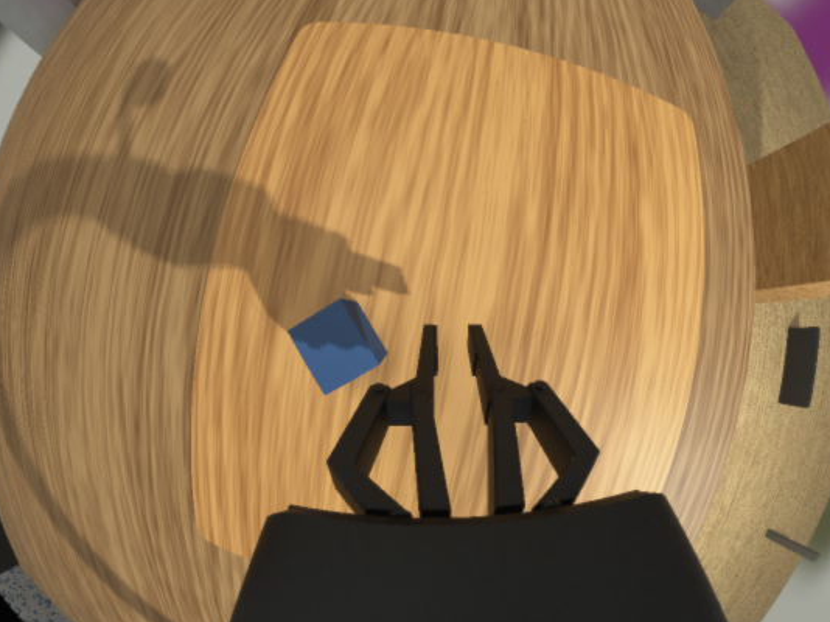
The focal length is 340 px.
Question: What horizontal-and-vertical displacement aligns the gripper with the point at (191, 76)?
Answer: left: 239 mm and up: 185 mm

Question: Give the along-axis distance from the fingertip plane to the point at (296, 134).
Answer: about 91 mm

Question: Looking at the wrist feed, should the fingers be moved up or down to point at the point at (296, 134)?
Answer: up

